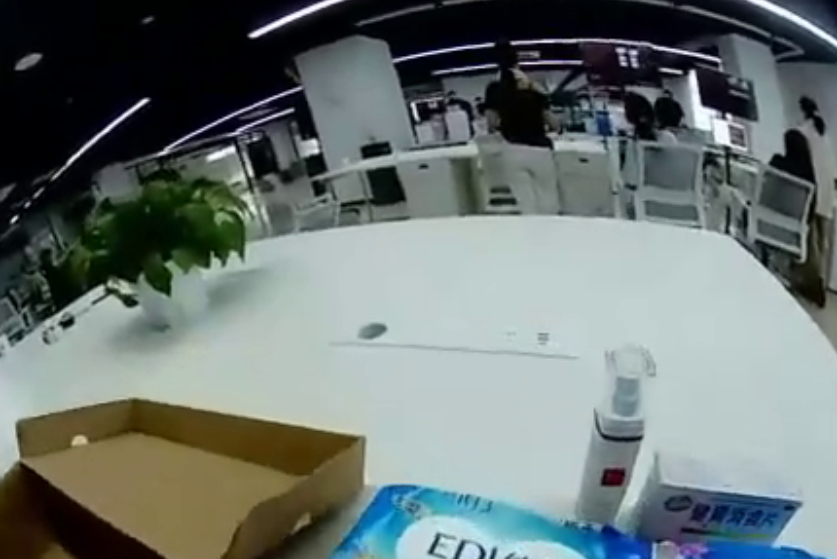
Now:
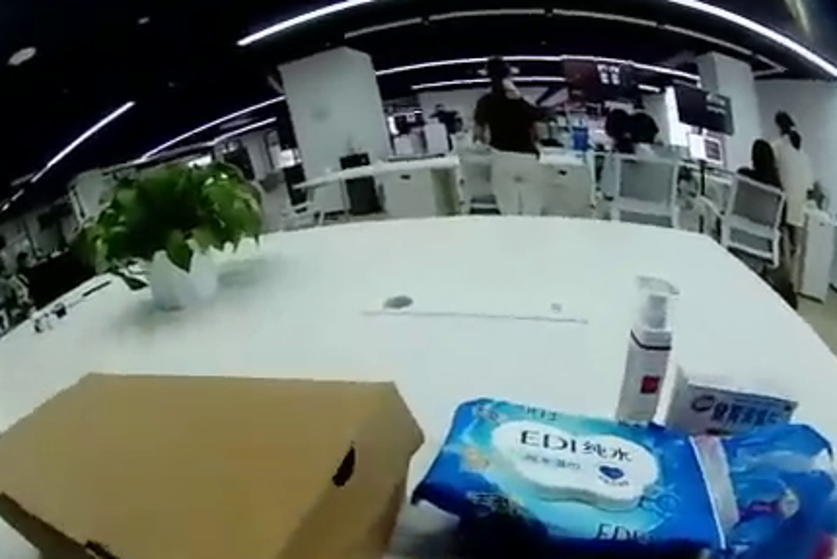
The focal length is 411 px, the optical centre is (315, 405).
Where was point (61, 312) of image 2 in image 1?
[68, 322]
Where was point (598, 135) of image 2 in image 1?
[618, 121]
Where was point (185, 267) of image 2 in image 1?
[166, 291]
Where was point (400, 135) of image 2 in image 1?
[421, 122]
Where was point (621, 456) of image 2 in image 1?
out of view
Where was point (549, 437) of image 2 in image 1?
[466, 544]
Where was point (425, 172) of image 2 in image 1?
[443, 161]
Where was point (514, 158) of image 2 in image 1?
[525, 151]
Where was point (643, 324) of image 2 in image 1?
[610, 408]
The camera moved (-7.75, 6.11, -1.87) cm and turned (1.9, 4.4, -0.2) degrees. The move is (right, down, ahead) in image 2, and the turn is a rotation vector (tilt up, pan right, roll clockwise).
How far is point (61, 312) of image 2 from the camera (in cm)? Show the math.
Same point in image 1: (68, 322)
Lens distortion: too large to triangulate
Depth by eye ~ 114.2 cm
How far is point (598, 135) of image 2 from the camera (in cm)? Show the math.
Same point in image 1: (618, 121)
Lens distortion: too large to triangulate
Depth by eye ~ 186.7 cm
